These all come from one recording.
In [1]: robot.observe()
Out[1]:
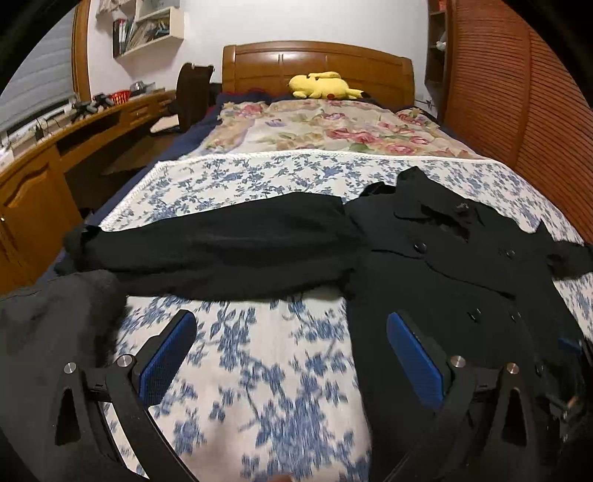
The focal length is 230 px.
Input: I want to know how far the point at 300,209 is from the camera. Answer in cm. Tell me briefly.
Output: Looks like 27.6 centimetres.
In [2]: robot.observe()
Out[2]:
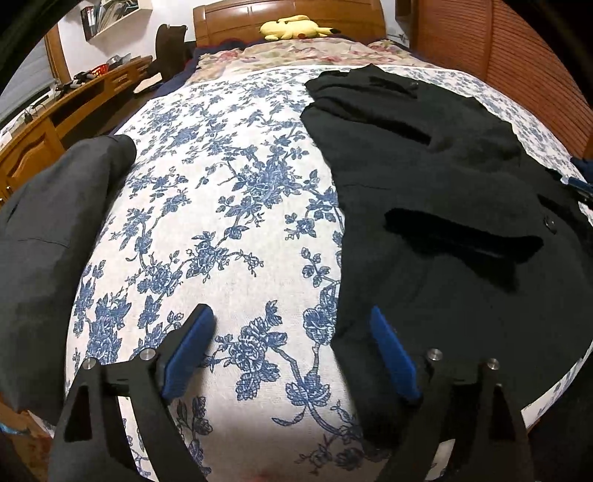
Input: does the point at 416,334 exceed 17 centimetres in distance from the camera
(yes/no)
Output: no
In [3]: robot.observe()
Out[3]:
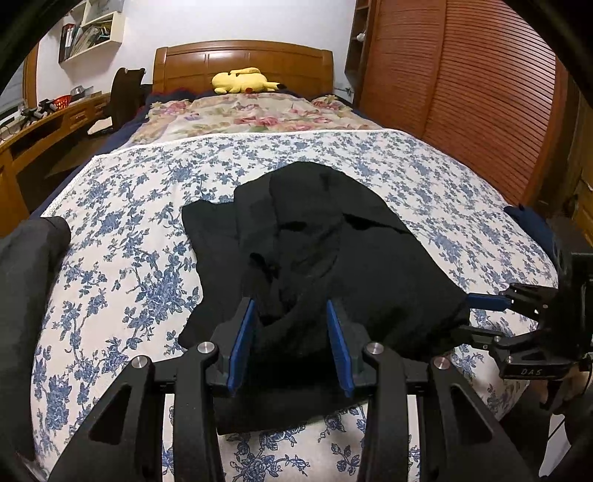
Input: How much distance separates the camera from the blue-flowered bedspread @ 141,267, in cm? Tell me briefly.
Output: Its depth is about 23.7 centimetres.
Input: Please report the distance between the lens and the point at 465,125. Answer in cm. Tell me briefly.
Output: Looks like 67.0 centimetres.
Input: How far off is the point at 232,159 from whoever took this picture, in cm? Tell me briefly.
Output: 49.4 centimetres from the camera.
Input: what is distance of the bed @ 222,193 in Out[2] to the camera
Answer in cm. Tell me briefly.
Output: 18.7 centimetres or so.
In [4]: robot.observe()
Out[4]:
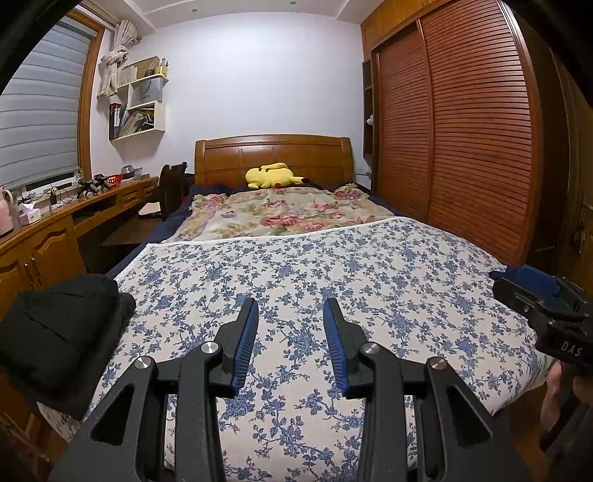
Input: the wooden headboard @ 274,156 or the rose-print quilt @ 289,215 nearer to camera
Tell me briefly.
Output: Closer: the rose-print quilt
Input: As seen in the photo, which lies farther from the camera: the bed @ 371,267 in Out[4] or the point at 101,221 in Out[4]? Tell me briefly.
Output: The point at 101,221 in Out[4] is the more distant one.
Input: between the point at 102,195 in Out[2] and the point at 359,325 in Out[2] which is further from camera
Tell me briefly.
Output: It would be the point at 102,195 in Out[2].
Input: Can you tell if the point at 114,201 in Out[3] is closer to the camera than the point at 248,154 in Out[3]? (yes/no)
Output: yes
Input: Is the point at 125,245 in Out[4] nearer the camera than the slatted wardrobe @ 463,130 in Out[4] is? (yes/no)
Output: no
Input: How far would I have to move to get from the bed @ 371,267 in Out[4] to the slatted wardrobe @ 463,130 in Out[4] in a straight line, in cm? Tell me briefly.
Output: I get 81.3 centimetres.
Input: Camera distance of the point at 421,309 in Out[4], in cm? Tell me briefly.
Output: It's roughly 48.5 centimetres from the lens.
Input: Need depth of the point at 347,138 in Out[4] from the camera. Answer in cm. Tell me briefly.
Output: I'd estimate 192.7 centimetres.
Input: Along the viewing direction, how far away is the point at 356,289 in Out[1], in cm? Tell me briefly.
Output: Approximately 21.8 centimetres.
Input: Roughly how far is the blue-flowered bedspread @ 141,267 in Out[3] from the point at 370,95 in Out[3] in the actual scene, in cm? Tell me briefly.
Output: Estimated: 168.1 centimetres.
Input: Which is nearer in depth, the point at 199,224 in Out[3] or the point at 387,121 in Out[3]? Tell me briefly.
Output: Closer: the point at 199,224 in Out[3]
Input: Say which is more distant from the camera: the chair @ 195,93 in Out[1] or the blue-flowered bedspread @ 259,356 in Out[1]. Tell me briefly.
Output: The chair, it's more distant.
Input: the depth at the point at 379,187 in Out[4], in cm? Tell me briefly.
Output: 170.7 centimetres.
